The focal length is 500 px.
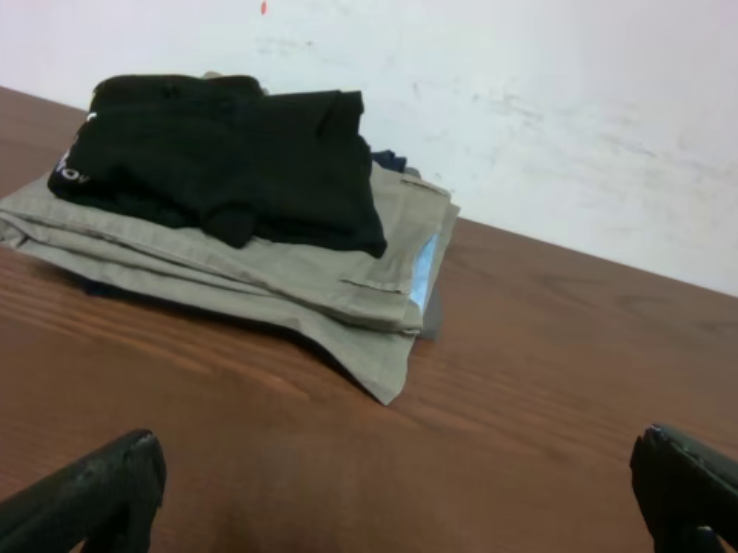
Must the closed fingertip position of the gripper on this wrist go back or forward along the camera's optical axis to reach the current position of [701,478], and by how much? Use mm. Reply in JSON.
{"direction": "back", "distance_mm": 23}

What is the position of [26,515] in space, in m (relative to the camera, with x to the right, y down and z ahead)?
(-0.043, 0.030, 0.065)

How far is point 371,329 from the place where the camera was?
0.344m

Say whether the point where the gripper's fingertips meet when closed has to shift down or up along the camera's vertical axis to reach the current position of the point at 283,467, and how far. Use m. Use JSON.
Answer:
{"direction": "down", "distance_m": 0.070}

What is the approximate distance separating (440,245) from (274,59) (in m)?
0.283

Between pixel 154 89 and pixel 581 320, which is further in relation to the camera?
pixel 581 320

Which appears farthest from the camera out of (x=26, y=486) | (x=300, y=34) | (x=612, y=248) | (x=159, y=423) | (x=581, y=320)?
(x=612, y=248)

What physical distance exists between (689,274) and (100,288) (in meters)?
0.648

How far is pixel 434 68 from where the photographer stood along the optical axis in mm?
518

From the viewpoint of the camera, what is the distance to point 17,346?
0.301 metres

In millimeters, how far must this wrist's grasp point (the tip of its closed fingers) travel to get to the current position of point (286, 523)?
182

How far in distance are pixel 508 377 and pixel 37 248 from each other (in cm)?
33.0

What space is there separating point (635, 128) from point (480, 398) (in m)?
0.368

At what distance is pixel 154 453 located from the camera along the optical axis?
3.75 inches

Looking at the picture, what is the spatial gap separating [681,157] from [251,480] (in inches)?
21.52

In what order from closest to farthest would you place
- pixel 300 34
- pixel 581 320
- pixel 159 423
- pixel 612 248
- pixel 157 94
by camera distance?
pixel 159 423, pixel 157 94, pixel 581 320, pixel 300 34, pixel 612 248

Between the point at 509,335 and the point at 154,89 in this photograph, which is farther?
the point at 509,335

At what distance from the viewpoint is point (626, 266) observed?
0.614 metres

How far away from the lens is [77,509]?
7.3 centimetres

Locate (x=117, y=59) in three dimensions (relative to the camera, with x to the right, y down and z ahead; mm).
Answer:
(-278, -242, 569)

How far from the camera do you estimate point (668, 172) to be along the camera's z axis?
21.38 inches

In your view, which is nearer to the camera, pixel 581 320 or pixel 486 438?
pixel 486 438

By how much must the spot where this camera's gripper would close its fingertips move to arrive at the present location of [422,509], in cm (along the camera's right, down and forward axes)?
(2.4, 9.3, 17.5)

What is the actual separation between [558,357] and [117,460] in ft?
1.291

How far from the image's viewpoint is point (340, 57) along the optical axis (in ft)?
1.724

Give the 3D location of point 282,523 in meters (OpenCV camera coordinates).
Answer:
(-0.042, 0.121, 0.247)

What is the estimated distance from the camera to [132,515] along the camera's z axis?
0.285ft
